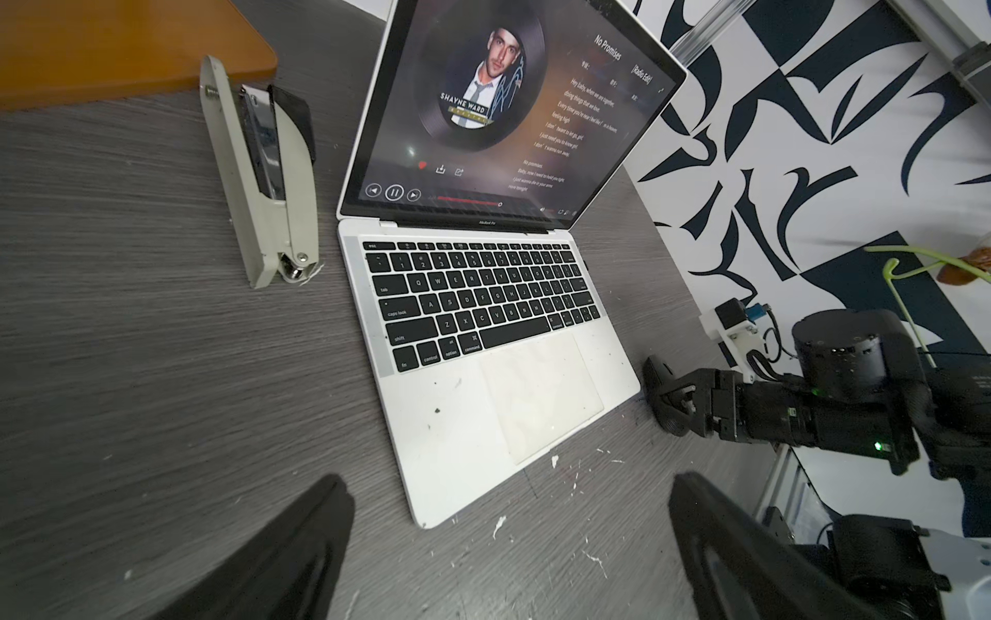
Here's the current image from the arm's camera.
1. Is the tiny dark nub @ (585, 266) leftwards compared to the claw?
no
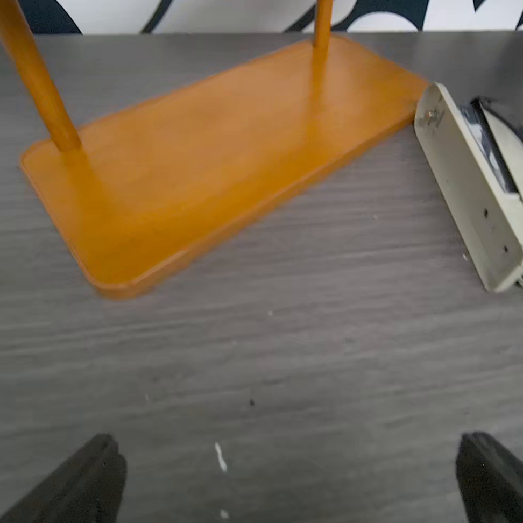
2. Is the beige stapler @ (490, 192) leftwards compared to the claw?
no
